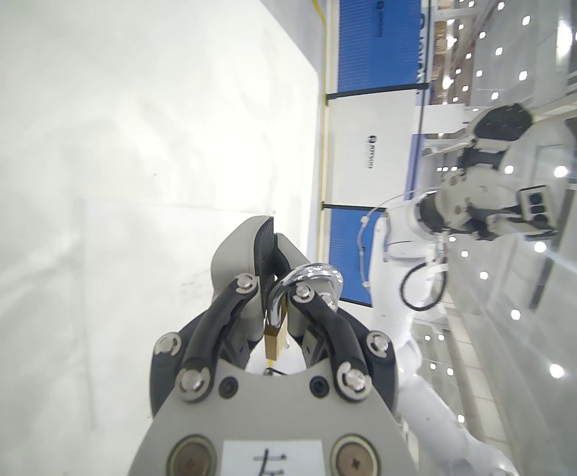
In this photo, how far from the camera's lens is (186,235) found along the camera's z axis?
0.234 m

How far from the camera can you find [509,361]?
376.1 cm

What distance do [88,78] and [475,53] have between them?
23.202 feet

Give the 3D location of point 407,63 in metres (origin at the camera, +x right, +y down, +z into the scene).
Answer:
(1.434, -2.000, 2.310)

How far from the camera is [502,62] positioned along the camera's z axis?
3.853 metres

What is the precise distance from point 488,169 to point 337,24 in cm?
343.3

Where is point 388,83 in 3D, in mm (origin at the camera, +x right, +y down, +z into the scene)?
(1274, -1854, 2464)

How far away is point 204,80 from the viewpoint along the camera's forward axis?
22.2 centimetres

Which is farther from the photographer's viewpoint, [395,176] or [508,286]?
[508,286]

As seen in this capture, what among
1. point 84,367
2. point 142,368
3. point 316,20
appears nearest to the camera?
point 84,367

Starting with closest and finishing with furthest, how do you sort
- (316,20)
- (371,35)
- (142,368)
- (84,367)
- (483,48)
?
1. (84,367)
2. (142,368)
3. (316,20)
4. (371,35)
5. (483,48)

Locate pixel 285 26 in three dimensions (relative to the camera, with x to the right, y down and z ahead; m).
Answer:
(0.031, -1.704, 1.636)

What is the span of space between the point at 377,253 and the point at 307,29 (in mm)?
2599

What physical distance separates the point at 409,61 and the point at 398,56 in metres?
0.130

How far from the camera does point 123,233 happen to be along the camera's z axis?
0.174 metres

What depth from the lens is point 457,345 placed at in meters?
4.458

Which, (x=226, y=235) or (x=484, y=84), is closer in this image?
(x=226, y=235)

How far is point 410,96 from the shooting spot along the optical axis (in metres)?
2.410

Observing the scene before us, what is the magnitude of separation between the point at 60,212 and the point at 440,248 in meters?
0.451

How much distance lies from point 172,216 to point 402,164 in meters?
3.131

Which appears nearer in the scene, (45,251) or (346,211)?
(45,251)

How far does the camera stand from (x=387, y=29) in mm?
2268

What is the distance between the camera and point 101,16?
0.427 ft
